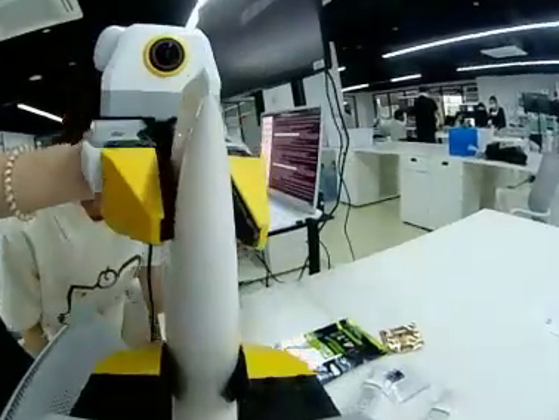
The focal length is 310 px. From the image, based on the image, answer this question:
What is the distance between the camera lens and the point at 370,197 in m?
4.005

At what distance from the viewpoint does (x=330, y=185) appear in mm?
4286

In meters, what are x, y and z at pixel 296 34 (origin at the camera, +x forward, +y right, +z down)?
(0.538, 0.048, -0.335)

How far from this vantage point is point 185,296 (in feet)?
0.275

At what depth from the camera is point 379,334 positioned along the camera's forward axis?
0.479 meters

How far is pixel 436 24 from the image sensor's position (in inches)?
154.23

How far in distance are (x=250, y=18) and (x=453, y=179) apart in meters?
2.450

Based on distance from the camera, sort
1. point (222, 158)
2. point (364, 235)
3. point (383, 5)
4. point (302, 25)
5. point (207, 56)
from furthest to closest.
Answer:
point (383, 5), point (364, 235), point (302, 25), point (207, 56), point (222, 158)

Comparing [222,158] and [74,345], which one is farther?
[74,345]

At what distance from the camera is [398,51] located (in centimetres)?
503.1

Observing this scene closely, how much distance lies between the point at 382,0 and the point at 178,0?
2.646 metres

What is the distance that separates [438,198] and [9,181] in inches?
119.12

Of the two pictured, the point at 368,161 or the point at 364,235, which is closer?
the point at 364,235

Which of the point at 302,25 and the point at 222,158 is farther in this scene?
the point at 302,25

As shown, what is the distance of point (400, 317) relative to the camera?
519 millimetres

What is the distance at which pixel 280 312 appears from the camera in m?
0.579

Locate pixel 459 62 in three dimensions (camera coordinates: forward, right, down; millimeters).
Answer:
(4915, 3701, -2762)

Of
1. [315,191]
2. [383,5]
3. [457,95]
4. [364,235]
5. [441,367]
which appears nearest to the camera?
[441,367]

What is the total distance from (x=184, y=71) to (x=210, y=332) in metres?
0.159

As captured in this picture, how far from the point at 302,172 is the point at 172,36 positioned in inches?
23.59

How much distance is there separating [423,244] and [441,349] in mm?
450

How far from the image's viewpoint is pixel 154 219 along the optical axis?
8.1 cm

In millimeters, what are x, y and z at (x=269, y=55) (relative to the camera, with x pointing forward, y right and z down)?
(628, -8, -337)
